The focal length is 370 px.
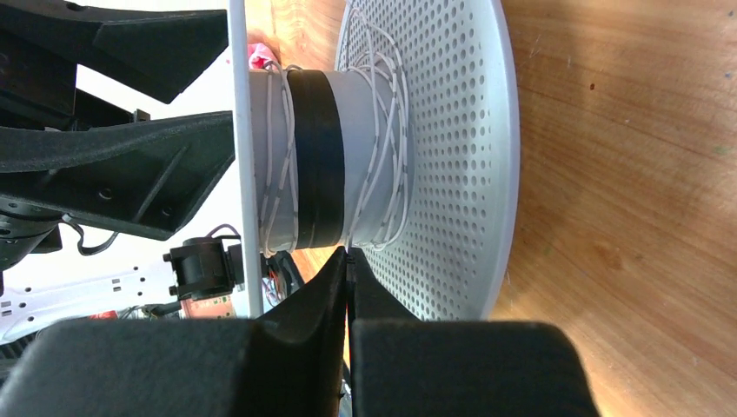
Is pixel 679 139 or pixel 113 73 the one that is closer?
pixel 679 139

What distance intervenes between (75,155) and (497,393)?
17.7 centimetres

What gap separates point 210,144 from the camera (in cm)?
17.7

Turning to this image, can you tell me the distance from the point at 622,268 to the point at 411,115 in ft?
0.29

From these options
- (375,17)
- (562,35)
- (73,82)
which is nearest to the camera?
(562,35)

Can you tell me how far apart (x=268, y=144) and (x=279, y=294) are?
0.47 metres

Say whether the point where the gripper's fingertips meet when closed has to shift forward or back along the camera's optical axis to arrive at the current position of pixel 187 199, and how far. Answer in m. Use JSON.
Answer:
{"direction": "forward", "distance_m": 0.048}

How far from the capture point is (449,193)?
0.431 ft

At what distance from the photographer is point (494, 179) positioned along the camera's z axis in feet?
0.34

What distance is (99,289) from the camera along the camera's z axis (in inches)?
18.24

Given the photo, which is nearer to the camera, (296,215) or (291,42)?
(296,215)

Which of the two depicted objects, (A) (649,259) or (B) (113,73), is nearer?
(A) (649,259)

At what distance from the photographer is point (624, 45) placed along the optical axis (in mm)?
96

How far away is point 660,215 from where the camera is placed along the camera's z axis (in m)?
0.10

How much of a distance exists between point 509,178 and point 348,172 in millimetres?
69

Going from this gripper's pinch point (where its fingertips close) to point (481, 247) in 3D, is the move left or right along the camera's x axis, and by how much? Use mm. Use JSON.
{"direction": "right", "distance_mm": 42}

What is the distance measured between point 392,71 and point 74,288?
19.60 inches

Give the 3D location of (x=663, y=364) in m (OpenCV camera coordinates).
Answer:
(0.082, 0.043, 0.101)

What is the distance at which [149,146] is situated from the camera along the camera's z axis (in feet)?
0.54

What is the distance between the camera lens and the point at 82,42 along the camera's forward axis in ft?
0.65

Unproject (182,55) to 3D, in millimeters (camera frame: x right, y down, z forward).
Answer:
(-109, -90, 221)

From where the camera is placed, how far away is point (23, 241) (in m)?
0.21

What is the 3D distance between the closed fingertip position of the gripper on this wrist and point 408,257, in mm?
31

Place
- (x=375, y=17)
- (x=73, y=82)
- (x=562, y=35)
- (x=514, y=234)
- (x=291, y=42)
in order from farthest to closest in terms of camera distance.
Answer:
1. (x=291, y=42)
2. (x=73, y=82)
3. (x=375, y=17)
4. (x=514, y=234)
5. (x=562, y=35)

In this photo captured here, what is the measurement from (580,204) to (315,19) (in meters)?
0.24

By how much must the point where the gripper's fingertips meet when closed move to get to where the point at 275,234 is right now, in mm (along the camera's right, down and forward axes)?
(-31, -8, 6)

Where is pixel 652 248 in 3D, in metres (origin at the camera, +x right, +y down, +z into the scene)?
(0.077, 0.011, 0.099)
